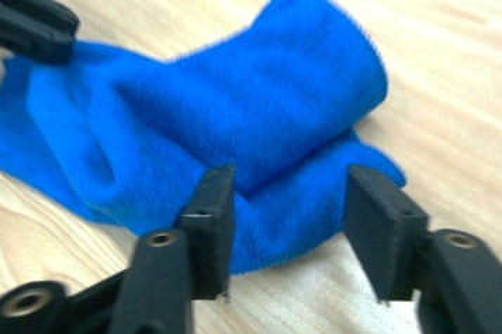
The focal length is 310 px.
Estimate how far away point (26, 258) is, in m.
0.146
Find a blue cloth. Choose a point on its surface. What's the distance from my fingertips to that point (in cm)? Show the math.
Where the fingertips would meet: at (288, 185), depth ≈ 11.2 cm
Blue cloth: at (107, 128), depth ≈ 13.2 cm
Ahead = object depth - fingertip depth = 13.2 - 11.2 = 2.0 cm
Right of the fingertips ≈ -7.7 cm
Down from the fingertips ≈ -2.4 cm
Straight-line distance = √(ahead² + right² + down²) = √(2.0² + (-7.7)² + (-2.4)²) = 8.3 cm
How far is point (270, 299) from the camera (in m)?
0.128
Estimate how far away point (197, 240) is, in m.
0.071
